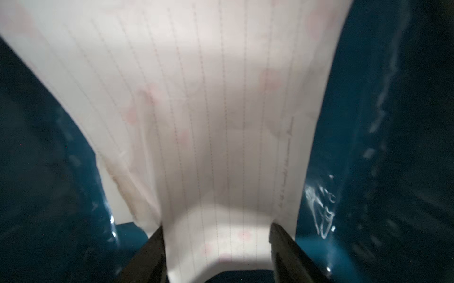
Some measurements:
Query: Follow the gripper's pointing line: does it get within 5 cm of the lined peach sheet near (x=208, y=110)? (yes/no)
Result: No.
